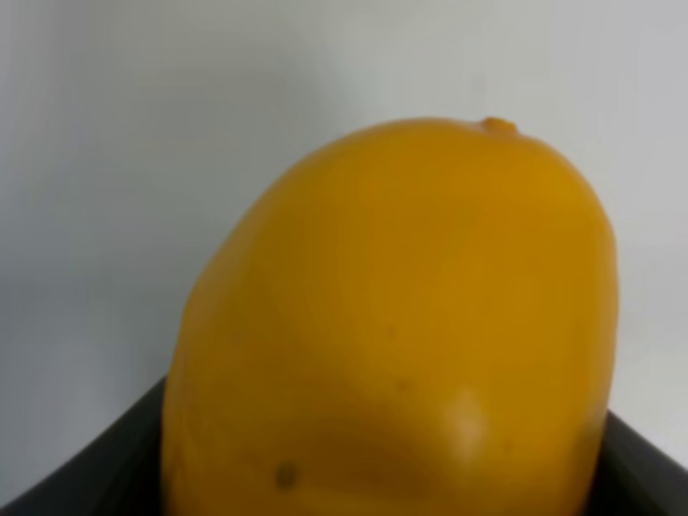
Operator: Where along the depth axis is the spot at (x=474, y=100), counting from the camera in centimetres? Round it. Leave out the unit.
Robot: 19
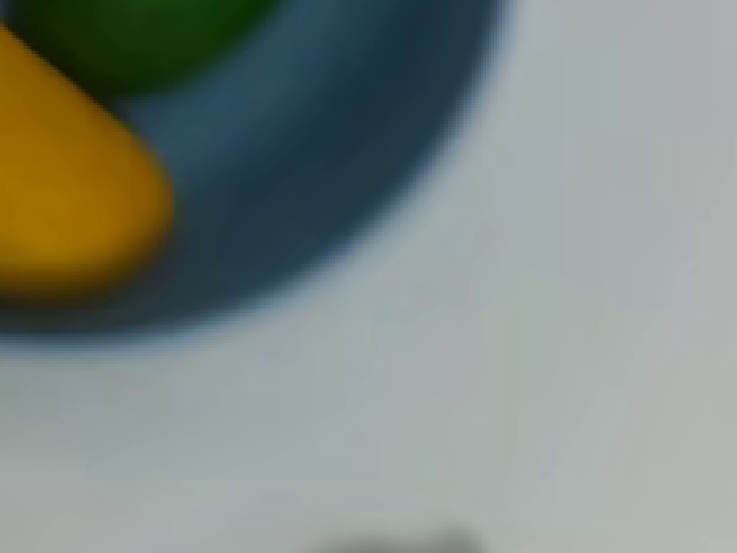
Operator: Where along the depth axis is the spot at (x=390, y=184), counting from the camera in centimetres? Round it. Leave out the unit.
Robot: 38
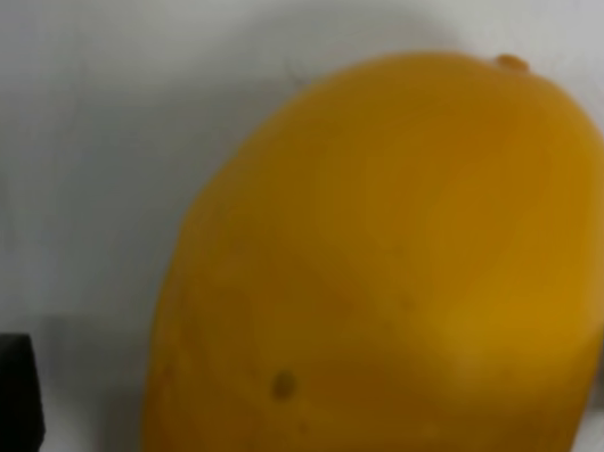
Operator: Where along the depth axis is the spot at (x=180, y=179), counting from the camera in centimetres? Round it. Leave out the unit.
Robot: 12
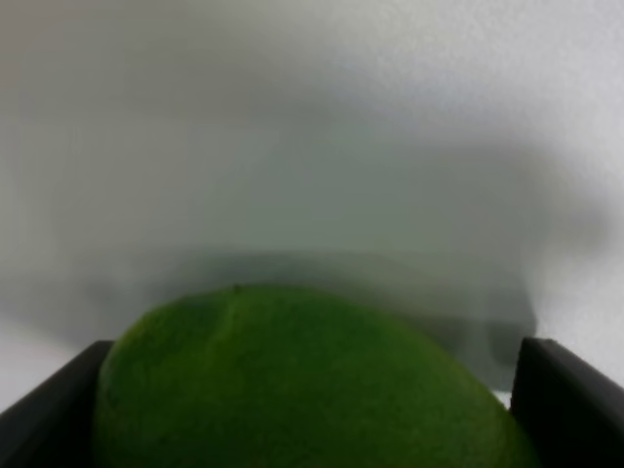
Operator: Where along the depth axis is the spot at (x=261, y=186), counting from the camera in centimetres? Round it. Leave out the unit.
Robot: 12
